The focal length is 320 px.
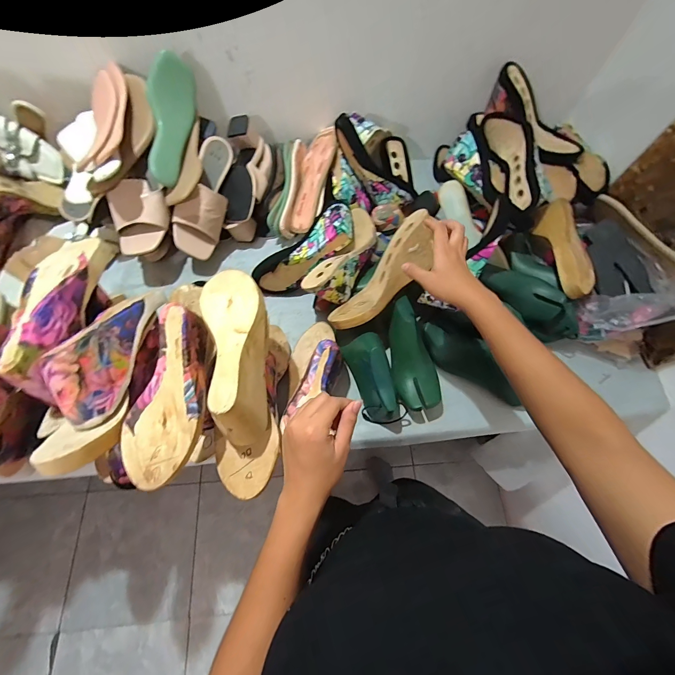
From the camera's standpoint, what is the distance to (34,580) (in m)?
1.104

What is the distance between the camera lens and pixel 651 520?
0.821ft

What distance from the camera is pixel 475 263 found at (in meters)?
0.545

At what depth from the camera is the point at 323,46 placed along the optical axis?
70.5 cm

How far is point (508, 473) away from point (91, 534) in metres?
1.424

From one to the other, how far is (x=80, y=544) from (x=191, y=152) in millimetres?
1361

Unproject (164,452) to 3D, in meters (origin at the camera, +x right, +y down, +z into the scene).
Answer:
(-0.188, 0.125, 0.352)

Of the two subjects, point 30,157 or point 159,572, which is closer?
point 30,157

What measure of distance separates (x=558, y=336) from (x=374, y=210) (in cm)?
42.6

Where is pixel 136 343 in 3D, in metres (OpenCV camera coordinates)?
(-0.263, 0.007, 0.423)

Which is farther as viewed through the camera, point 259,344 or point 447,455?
point 447,455

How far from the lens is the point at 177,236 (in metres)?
0.631

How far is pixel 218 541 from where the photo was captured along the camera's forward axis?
115.5 centimetres

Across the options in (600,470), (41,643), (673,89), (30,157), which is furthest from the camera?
(41,643)

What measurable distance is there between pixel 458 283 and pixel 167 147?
23.13 inches

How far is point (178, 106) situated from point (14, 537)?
1515 mm

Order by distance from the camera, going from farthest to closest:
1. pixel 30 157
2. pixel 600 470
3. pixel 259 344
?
1. pixel 30 157
2. pixel 259 344
3. pixel 600 470

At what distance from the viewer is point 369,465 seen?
124.5 centimetres

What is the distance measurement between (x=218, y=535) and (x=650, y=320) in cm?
135.3

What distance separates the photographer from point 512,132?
64.9 centimetres

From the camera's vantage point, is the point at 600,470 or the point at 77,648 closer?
the point at 600,470

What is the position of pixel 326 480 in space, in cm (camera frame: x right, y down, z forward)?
(-1.1, 14.1, 31.9)

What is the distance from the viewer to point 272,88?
734mm
